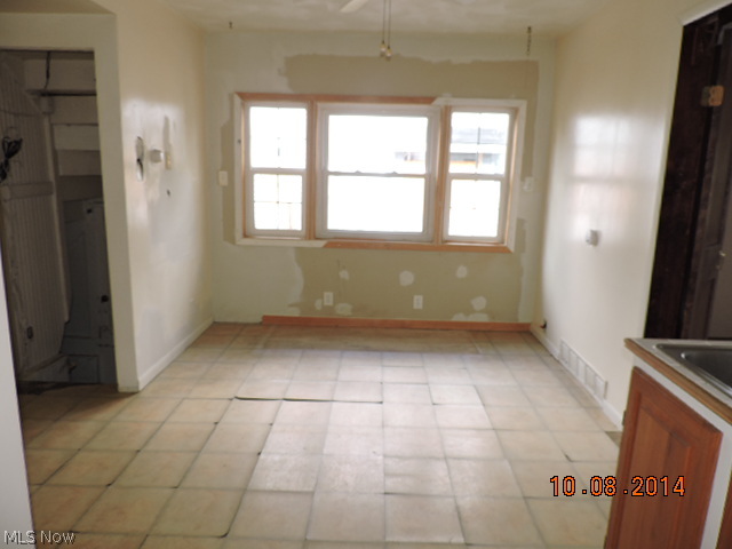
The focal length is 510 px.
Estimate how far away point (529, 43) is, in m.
3.81
